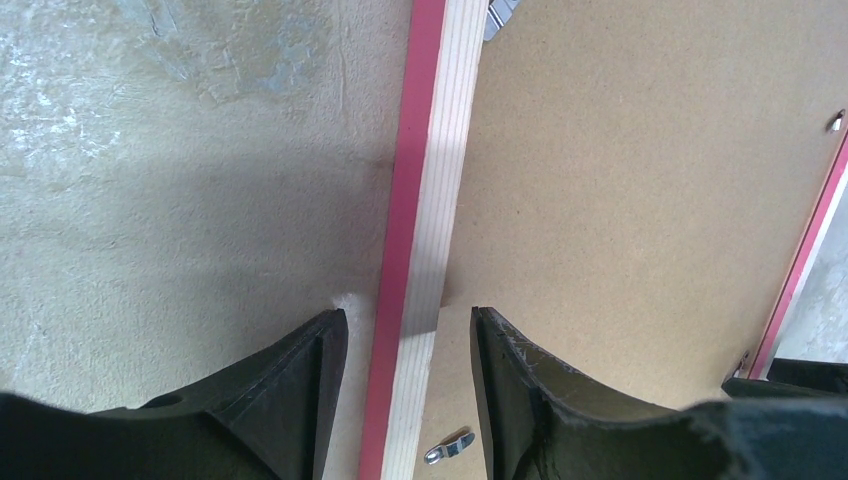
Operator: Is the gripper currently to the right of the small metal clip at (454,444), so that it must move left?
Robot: No.
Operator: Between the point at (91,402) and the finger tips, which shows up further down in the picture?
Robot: The point at (91,402).
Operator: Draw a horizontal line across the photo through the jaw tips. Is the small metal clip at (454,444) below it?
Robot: Yes.
